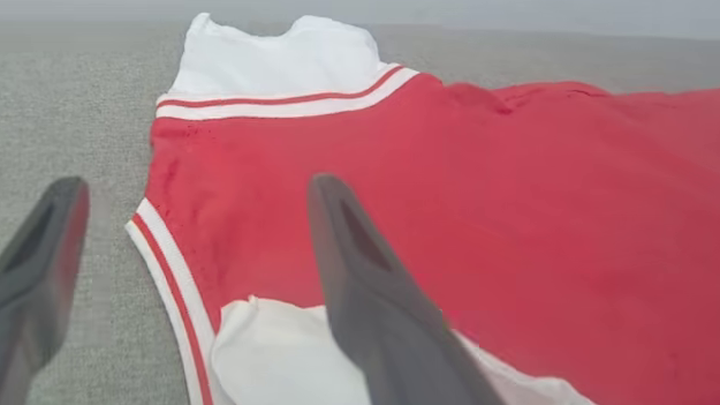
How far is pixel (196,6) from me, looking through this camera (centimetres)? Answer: 55.5
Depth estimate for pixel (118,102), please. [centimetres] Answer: 29.0
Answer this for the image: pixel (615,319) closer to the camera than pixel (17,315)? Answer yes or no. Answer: No
